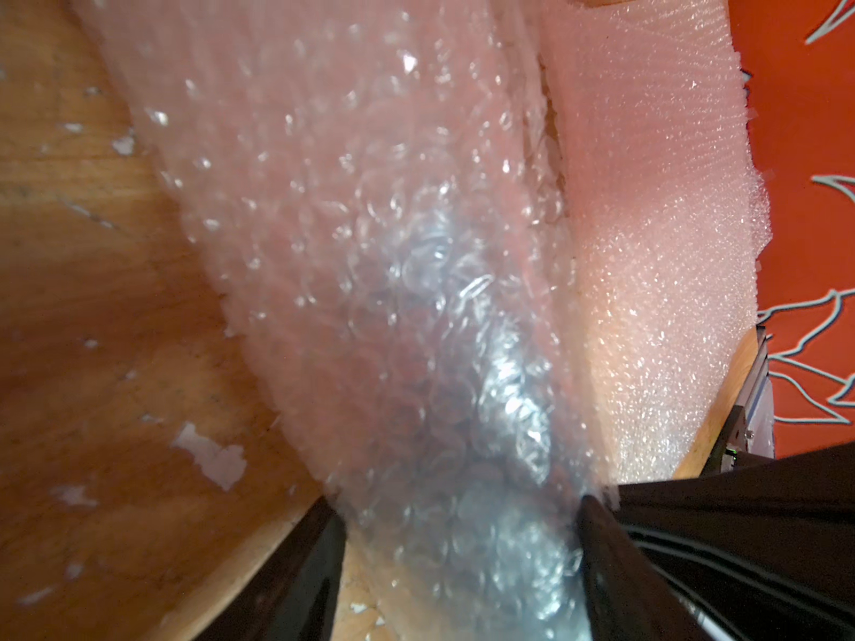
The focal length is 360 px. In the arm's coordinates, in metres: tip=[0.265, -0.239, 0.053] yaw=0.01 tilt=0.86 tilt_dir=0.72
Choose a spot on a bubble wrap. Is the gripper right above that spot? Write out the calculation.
Bubble wrap: at (663, 181)
Where the gripper would land: (393, 474)
Gap right in the picture ≈ 0.210 m
Gap up in the picture ≈ 0.145 m
Picture right, in the arm's axes = (cos(yaw), sin(yaw)) = (cos(0.01), sin(0.01)) = (1.000, 0.010)
Picture up, in the arm's axes = (-sin(yaw), cos(yaw)) = (-0.010, 1.000)
Move = gap right × picture right + gap up × picture up = 0.210 × (1.000, 0.010) + 0.145 × (-0.010, 1.000) = (0.209, 0.147) m
Target = tip + move = (0.265, -0.239) + (0.209, 0.147) = (0.474, -0.092) m
Length of the move = √(0.209² + 0.147²) = 0.256 m
Lined up (within 0.02 m)? 0.256 ≥ 0.02, so no
